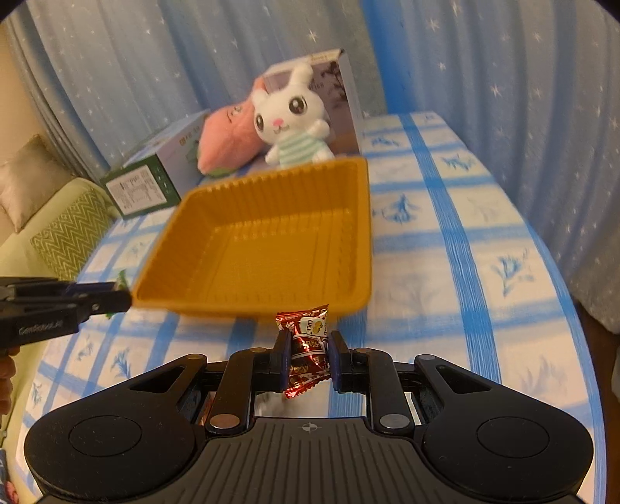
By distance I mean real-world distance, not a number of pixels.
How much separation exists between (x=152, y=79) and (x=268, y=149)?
52.4 cm

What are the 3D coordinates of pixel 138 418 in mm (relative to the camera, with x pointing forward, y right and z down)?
(52, -39, 34)

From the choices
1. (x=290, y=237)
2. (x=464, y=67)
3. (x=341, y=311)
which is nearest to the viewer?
(x=341, y=311)

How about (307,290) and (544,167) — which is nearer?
(307,290)

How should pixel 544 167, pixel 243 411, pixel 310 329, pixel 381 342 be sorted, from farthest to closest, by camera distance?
pixel 544 167 > pixel 381 342 > pixel 310 329 > pixel 243 411

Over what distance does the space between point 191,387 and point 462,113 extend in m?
0.72

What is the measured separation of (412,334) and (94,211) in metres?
1.39

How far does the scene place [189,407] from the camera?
68mm

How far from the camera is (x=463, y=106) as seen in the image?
517 millimetres

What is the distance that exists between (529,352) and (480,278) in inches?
3.74

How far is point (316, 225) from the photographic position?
0.38 m

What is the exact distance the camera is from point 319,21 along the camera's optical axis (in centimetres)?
44.4

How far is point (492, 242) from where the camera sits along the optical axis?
285 millimetres

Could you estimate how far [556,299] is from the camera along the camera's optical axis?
215 mm

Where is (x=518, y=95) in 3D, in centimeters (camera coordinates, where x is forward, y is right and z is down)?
(42.2, 45.6, -37.8)

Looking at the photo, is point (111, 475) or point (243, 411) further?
point (243, 411)

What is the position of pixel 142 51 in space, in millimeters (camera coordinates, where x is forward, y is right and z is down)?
(596, -516, -671)

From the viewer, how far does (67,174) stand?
1.07m

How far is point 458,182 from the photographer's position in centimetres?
36.6

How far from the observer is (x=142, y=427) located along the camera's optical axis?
0.161ft

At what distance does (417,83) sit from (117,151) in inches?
49.50

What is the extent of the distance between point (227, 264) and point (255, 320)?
0.10 m

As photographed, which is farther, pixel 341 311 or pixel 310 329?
pixel 341 311
